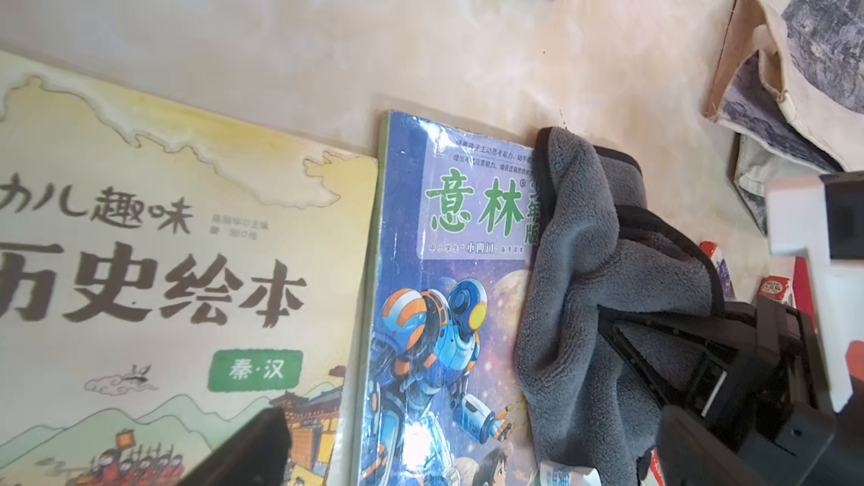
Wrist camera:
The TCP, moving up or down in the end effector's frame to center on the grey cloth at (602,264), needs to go 3.8 cm down.
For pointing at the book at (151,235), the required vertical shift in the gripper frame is up.
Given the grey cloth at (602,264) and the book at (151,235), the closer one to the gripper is the book.
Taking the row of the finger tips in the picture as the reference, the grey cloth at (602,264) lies above it.
